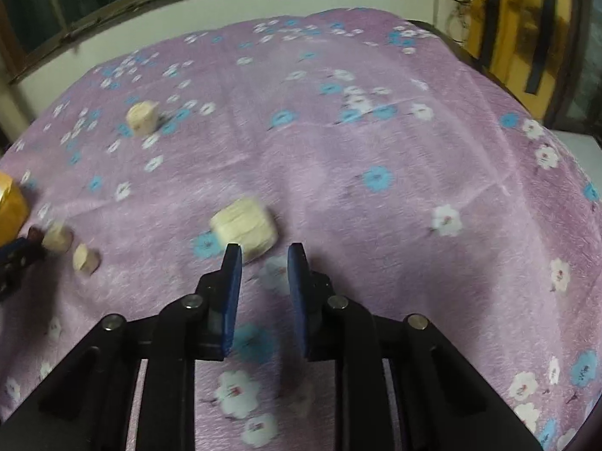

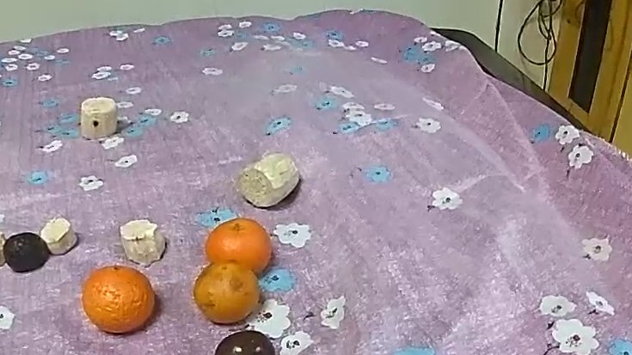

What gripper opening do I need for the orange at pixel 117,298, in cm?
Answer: 4 cm
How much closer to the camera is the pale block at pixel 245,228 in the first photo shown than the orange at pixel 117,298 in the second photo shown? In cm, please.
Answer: 10 cm
